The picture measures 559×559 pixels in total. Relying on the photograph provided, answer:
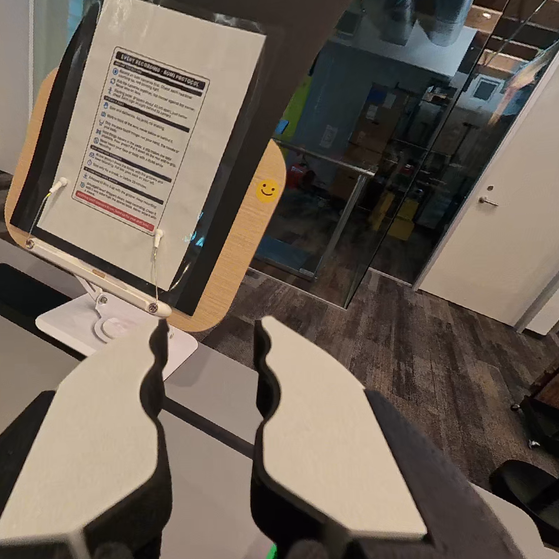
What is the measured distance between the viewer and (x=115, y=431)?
0.073 m

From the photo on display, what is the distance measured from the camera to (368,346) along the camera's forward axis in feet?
8.307

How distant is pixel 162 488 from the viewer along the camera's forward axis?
0.065m

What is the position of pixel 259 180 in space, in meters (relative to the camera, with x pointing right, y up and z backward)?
(-0.029, 0.103, -0.446)

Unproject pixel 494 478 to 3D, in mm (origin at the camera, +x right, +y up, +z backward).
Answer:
(910, -881, -1719)

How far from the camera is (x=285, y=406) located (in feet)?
0.285

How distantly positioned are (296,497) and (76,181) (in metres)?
0.510

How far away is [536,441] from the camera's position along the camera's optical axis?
6.922 feet

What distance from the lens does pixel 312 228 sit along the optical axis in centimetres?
471.8

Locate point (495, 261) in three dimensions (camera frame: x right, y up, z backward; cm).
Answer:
(184.3, 8.9, -385.1)

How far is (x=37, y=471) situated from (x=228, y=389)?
52.2cm

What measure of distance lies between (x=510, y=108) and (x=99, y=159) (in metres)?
3.781

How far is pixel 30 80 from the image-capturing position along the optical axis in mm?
2831

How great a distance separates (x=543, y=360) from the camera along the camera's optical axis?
3.402 metres

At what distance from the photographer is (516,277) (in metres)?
3.850
